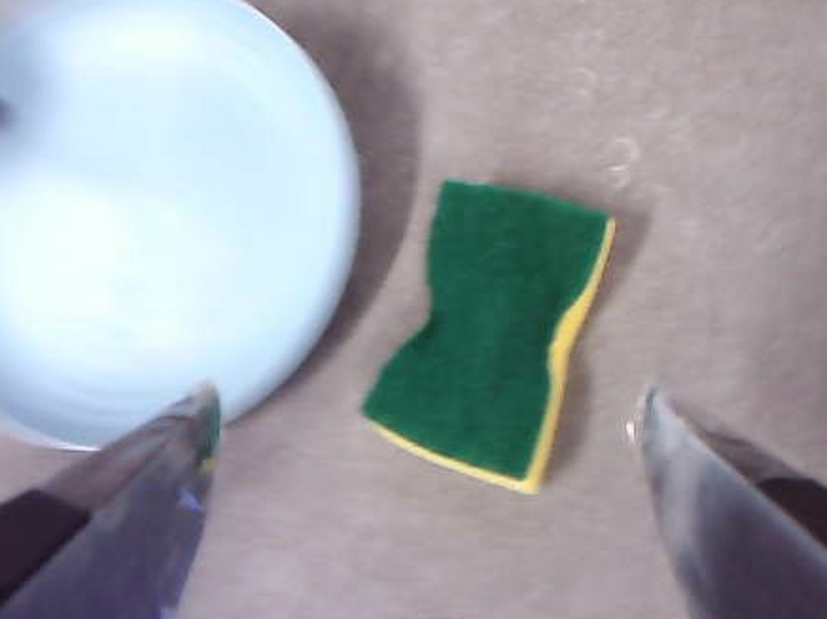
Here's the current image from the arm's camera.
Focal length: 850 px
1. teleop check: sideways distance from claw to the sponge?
2.3 cm to the right
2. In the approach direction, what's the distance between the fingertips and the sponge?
~15.8 cm
